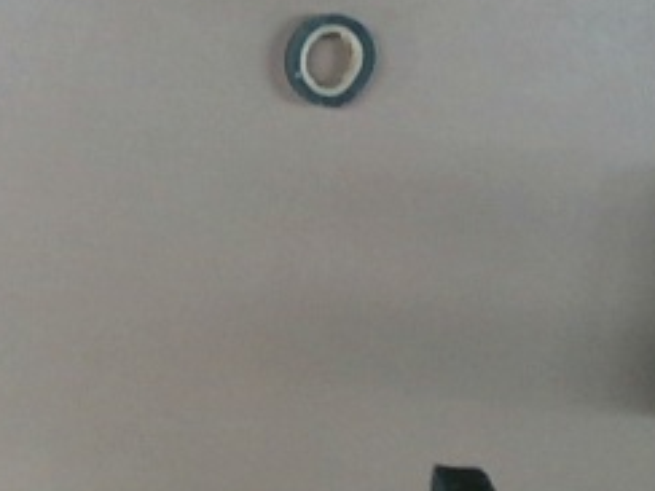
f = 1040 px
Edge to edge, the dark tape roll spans 2 in.
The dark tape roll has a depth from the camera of 24 in.
